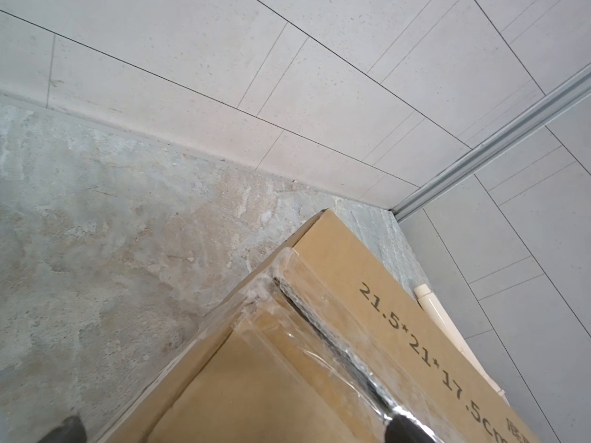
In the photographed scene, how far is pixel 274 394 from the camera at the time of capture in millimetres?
110

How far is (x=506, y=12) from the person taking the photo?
0.526 metres

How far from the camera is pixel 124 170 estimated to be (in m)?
0.355

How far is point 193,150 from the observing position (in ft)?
1.594

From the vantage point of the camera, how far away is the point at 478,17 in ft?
1.683

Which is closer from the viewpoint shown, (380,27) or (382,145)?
(380,27)

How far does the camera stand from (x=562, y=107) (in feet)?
2.346

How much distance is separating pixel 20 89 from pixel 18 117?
5.4 centimetres

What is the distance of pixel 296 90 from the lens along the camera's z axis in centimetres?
49.1

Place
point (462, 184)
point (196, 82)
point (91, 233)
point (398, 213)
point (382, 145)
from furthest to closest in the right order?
point (398, 213) > point (462, 184) > point (382, 145) > point (196, 82) > point (91, 233)

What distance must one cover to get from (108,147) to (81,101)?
72mm

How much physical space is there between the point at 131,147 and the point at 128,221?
0.113 m

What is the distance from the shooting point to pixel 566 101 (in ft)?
2.320

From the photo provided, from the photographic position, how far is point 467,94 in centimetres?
64.1

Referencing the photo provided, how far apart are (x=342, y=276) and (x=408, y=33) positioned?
426 mm

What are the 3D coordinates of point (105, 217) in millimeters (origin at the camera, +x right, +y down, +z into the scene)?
(-207, -5, 305)

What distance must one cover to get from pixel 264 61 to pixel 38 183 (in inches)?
12.25

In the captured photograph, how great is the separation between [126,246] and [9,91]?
229mm

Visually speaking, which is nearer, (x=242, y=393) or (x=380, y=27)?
(x=242, y=393)

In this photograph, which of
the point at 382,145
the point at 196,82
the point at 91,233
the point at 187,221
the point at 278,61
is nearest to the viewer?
the point at 91,233

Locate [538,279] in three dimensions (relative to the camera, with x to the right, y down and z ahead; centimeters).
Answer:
(46.5, 11.3, 70.4)

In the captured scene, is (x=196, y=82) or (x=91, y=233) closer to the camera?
(x=91, y=233)

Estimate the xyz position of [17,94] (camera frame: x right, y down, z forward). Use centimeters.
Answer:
(-33.0, -14.4, 32.6)
